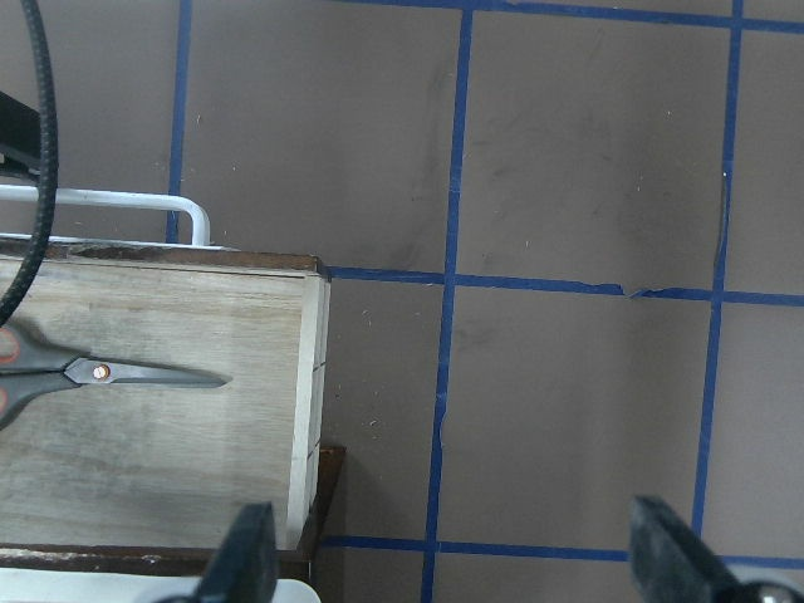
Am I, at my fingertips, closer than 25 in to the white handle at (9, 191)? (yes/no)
Yes
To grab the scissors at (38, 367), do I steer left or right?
Should be left.
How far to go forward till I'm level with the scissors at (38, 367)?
About 22.0 cm.
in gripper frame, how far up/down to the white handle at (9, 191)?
Go 10.6 cm up.
